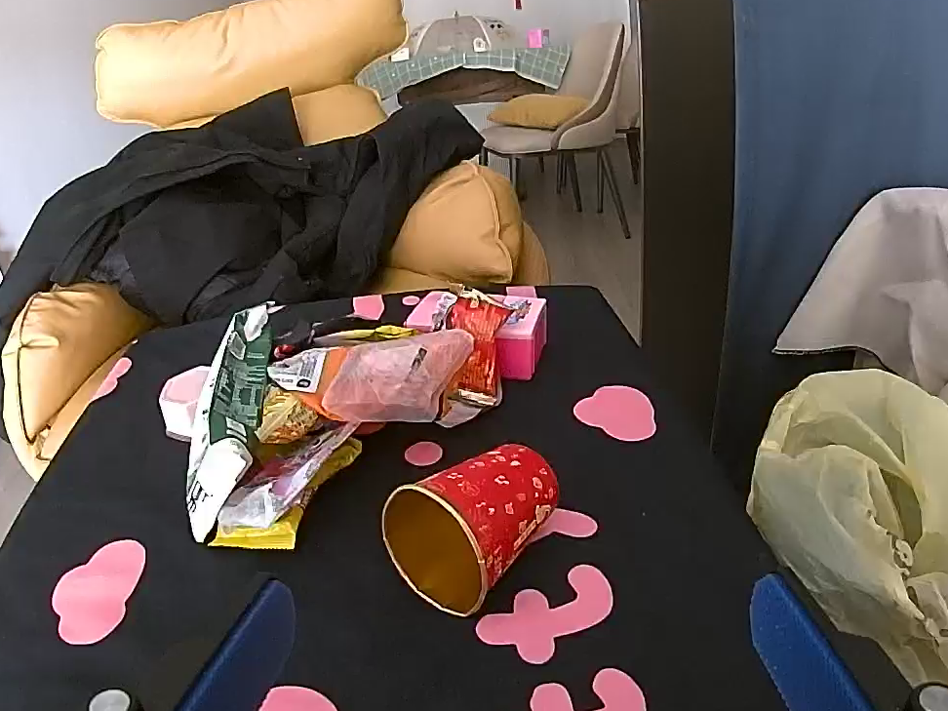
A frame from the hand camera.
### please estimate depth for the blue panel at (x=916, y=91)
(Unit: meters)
0.462 meters

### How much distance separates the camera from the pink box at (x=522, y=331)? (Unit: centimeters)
48.3 centimeters

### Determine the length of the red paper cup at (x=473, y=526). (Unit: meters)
0.100 meters

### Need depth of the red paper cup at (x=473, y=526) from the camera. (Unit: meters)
0.278 meters

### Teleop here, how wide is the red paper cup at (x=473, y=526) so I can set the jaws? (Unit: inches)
2.5 inches

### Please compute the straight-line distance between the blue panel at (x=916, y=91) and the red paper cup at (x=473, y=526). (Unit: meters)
0.626 meters

